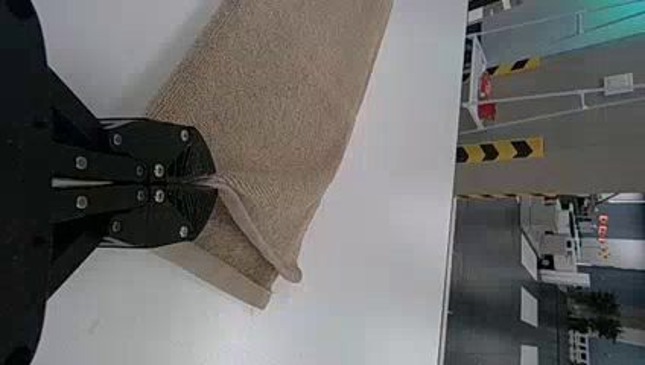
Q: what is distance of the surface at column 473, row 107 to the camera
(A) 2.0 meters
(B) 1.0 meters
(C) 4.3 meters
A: A
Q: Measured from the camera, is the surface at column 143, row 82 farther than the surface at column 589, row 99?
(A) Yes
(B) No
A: B
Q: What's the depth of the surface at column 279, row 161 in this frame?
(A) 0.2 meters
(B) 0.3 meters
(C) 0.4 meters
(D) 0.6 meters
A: B
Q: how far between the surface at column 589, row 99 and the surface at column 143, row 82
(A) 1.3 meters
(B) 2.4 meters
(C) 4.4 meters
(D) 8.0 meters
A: B
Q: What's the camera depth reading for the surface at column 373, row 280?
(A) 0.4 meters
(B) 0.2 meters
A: A
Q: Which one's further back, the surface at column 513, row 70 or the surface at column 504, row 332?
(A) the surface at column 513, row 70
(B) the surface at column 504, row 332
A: B
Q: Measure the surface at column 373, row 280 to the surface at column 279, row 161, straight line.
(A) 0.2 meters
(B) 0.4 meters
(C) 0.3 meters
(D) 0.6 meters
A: A
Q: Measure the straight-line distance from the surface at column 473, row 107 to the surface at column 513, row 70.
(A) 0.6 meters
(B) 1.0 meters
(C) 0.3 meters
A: A
